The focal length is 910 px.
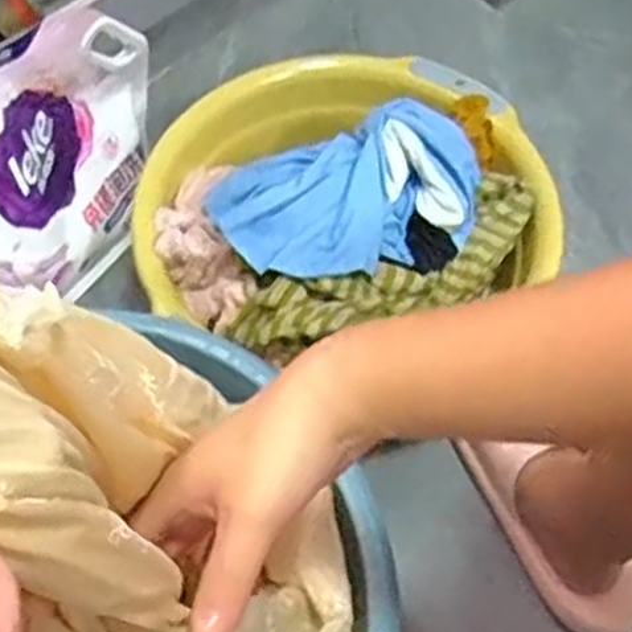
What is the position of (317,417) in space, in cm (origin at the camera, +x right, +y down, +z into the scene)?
(0.1, 4.0, 36.1)

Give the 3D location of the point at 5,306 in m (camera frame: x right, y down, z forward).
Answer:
(-0.078, -0.003, 0.226)

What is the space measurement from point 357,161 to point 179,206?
176 mm

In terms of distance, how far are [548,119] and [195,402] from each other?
0.771 m

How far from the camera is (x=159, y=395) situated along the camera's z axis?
1.215 ft

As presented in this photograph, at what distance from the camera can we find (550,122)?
1062mm

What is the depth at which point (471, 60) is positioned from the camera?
42.87 inches

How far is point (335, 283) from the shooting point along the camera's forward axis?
71.7cm

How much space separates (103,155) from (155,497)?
586 mm

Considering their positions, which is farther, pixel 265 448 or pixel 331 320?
pixel 331 320

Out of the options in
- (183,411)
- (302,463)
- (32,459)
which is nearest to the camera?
(32,459)

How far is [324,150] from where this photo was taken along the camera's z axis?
750mm

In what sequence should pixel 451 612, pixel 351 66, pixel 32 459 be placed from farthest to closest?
1. pixel 351 66
2. pixel 451 612
3. pixel 32 459

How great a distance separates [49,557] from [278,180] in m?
0.557

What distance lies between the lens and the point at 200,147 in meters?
0.856

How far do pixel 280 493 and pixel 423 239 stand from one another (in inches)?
18.11

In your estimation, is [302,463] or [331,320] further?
[331,320]

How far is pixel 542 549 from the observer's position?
0.768 metres

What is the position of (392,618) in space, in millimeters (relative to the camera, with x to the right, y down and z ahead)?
(52, 206, 611)

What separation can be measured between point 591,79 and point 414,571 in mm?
607

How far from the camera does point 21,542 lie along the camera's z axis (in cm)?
21.4

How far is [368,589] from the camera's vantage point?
612 millimetres

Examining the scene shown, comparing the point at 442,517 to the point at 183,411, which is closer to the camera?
the point at 183,411
